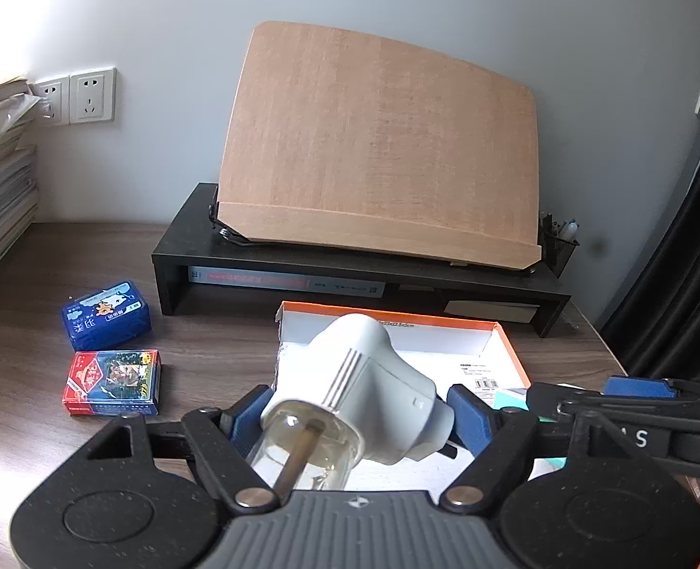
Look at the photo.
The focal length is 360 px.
Which is nearer to the camera, would you say: the spot at (648,212) or the spot at (366,252)?
=> The spot at (366,252)
how far between the spot at (629,454) and the spot at (356,8)
Report lengths in millimeters.
=> Roughly 504 mm
Estimate the camera's range to the spot at (629,454). Report lengths in millimeters.
=> Roughly 61 mm
The spot at (460,361) from the spot at (242,325), distance in millimeters?
=> Roughly 219 mm
What distance separates the spot at (242,325) from the camera in millimeters?
=> Roughly 351 mm
Would you say the spot at (356,8) or the spot at (75,315) is farther from the camera?
=> The spot at (356,8)
